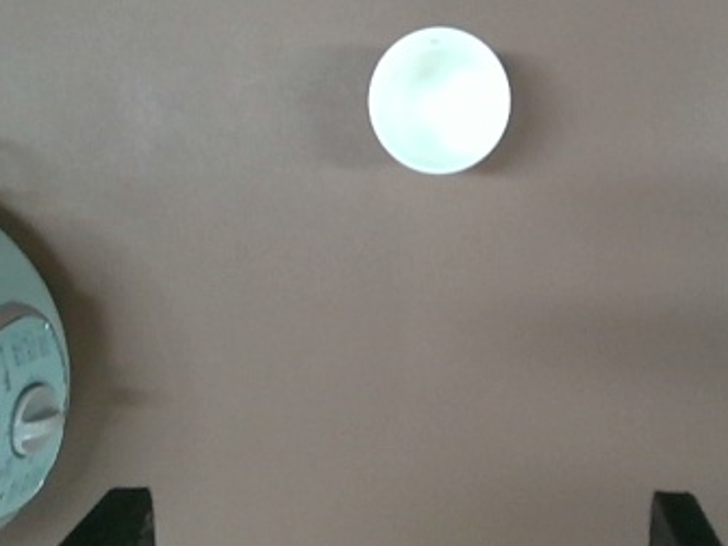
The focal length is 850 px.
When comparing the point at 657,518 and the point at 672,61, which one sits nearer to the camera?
the point at 657,518

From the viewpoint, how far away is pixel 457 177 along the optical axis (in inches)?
20.99

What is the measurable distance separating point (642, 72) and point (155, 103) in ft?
1.02

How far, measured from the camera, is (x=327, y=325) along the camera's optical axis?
0.56m

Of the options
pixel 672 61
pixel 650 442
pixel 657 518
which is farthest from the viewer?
pixel 650 442

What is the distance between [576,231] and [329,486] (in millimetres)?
234

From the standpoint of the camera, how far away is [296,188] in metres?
0.55

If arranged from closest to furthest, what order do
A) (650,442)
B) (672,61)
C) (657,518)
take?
1. (657,518)
2. (672,61)
3. (650,442)

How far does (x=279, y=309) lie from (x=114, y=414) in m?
0.13

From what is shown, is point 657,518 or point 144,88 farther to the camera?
point 144,88

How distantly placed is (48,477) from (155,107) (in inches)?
10.07

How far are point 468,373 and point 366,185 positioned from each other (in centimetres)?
13.8

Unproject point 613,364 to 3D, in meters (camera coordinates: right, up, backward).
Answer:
(0.163, -0.059, -0.539)

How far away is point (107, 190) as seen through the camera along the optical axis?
22.02 inches

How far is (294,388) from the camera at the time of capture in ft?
1.85

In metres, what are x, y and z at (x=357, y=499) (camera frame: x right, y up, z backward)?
(-0.003, -0.149, -0.571)

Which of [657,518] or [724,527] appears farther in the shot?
[724,527]

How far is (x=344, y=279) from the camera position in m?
0.55

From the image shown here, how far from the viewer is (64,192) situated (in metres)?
0.56

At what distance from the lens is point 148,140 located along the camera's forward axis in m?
0.55

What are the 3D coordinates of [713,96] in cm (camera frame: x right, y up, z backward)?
(22.1, 11.1, -50.7)

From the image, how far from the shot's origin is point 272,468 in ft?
1.89

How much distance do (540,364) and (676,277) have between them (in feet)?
0.34
